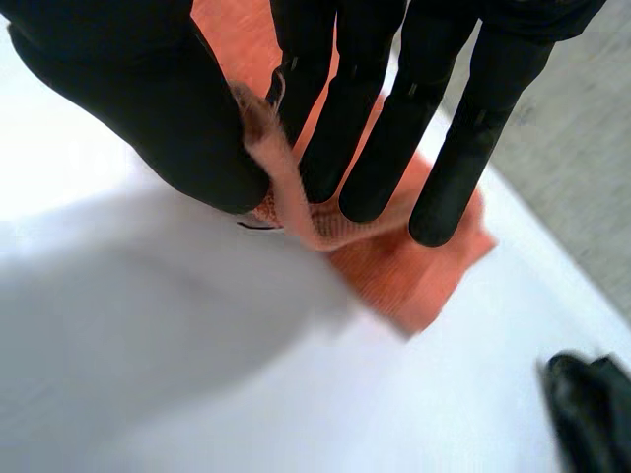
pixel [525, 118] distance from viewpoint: 18.7 inches.
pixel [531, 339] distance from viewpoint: 10.2 inches.
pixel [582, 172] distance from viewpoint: 18.0 inches.
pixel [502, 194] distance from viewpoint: 17.8 inches.
